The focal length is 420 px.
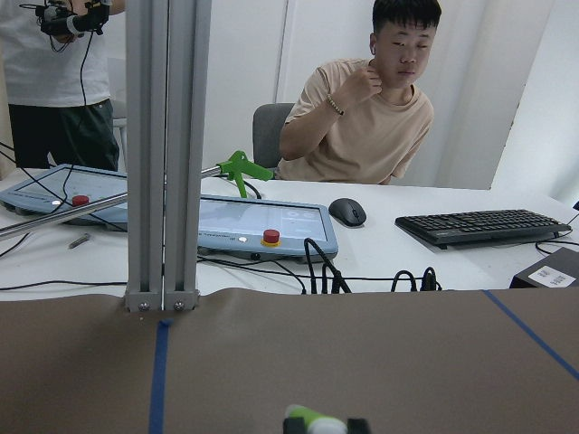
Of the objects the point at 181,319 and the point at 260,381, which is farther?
the point at 181,319

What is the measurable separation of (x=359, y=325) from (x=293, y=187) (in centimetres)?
72.8

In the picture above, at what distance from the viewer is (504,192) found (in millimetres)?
1365

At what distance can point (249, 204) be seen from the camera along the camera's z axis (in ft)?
2.991

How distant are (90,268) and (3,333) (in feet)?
0.995

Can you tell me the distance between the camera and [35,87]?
4.043 ft

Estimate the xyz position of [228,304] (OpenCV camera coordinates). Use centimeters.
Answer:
(-6.5, 9.4, 44.1)

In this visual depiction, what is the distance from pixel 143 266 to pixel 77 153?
3.683 feet

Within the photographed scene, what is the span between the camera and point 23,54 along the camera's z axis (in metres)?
1.186

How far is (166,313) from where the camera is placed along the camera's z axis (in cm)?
41.1

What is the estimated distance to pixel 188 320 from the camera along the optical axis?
1.339 ft

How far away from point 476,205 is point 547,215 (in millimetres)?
204

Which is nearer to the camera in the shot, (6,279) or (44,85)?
(6,279)

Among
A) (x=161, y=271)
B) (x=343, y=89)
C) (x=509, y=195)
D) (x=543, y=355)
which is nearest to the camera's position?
(x=161, y=271)

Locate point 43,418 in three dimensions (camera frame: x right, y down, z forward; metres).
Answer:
(-0.173, 0.143, 0.292)

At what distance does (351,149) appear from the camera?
133.3 centimetres

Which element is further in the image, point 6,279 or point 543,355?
point 6,279

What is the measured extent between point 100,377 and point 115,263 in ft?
1.224

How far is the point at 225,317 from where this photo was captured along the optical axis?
0.422 metres

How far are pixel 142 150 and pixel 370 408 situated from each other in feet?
0.946

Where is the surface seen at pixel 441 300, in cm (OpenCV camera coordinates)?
(18.4, 10.4, 50.8)

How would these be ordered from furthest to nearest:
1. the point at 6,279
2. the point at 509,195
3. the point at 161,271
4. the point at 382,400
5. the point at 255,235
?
the point at 509,195 → the point at 255,235 → the point at 6,279 → the point at 161,271 → the point at 382,400

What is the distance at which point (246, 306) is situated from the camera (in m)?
0.444
